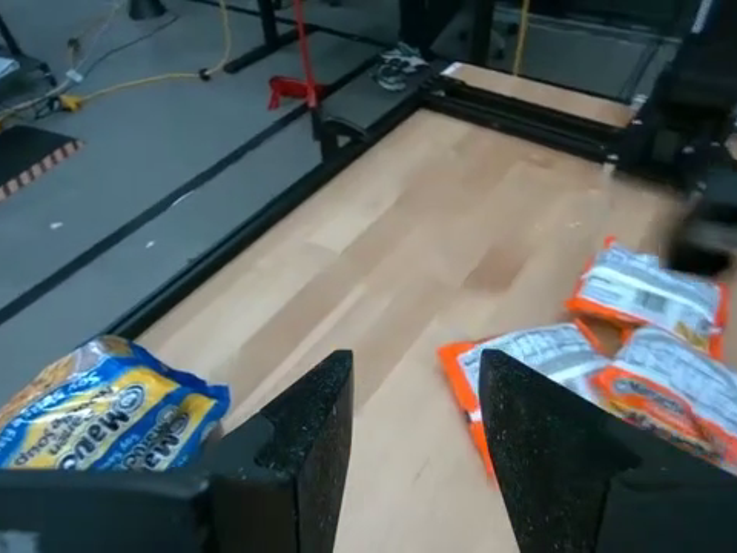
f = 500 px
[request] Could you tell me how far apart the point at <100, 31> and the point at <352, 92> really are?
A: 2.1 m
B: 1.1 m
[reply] A: 2.1 m
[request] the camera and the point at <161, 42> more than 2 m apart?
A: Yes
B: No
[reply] A: Yes
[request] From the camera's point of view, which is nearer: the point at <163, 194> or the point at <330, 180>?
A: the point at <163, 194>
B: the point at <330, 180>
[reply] B: the point at <330, 180>
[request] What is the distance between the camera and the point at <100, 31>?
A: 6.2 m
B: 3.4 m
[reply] B: 3.4 m
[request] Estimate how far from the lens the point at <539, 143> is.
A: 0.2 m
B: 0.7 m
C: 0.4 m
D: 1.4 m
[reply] B: 0.7 m
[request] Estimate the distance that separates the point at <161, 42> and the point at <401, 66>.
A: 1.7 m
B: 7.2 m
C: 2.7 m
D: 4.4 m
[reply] A: 1.7 m
